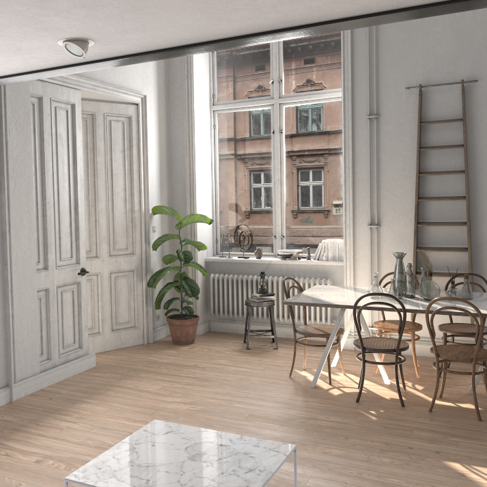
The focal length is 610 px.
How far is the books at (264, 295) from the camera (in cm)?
691.9
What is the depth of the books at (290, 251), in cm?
730.5
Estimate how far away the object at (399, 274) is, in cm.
545.7
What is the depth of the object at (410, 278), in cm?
531.3
